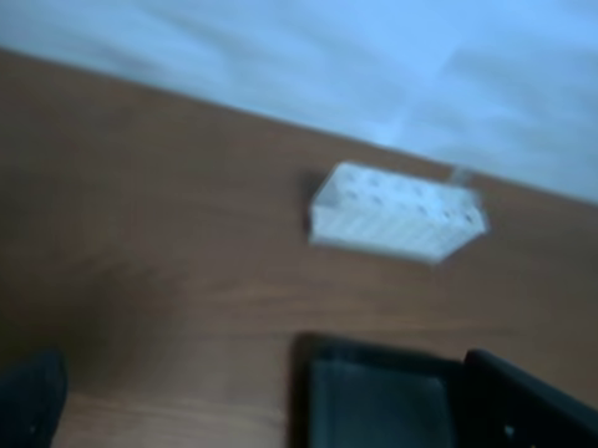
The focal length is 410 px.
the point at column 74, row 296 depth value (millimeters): 360
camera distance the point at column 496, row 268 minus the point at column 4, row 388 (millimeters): 514
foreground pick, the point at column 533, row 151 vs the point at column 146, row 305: point at column 146, row 305
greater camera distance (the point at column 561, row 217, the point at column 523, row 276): point at column 561, row 217
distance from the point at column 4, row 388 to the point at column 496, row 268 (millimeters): 610
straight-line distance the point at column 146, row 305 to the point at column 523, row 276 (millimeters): 509
